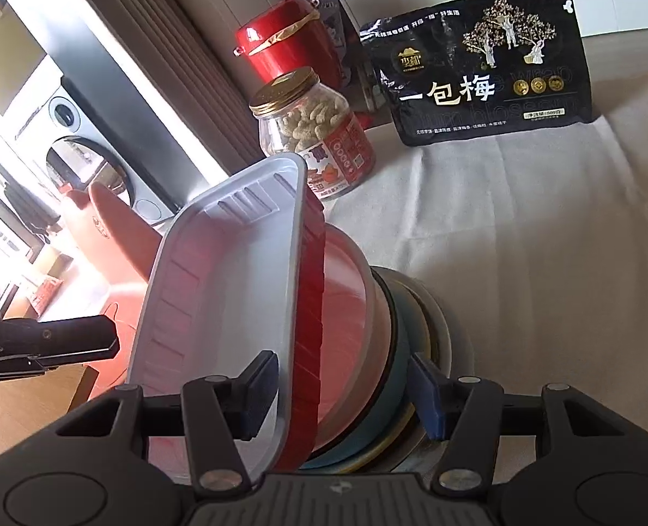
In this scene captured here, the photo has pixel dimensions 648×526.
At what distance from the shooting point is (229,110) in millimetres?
1461

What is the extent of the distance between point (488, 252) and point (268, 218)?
202mm

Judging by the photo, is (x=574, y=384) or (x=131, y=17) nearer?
(x=574, y=384)

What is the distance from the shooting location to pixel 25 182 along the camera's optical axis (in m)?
1.951

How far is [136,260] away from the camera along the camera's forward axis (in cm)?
66.1

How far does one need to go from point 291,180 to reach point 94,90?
152.5 centimetres

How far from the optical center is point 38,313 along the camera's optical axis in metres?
2.138

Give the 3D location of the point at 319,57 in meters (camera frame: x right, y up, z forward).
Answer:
(-0.020, 0.629, 1.134)

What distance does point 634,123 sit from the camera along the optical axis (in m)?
0.331

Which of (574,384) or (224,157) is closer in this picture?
(574,384)

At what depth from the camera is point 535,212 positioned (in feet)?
1.100

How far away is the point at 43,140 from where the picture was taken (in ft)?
5.002

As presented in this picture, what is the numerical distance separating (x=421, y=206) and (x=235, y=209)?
9.28 inches

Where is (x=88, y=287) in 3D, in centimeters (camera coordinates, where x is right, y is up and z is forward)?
(-126.2, -13.0, 191.0)

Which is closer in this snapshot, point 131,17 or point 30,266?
point 131,17

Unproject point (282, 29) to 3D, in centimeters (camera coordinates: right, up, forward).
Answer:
(-12.7, 67.4, 103.5)

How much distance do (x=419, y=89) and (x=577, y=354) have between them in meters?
0.329

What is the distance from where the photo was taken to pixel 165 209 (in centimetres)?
176.0

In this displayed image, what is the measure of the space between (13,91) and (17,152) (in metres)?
0.360

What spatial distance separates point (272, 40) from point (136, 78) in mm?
476

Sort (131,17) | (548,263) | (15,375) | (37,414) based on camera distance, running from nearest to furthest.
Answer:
(15,375), (548,263), (37,414), (131,17)

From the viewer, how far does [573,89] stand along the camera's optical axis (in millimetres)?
340

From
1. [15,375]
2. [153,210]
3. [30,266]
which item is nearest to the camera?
[15,375]
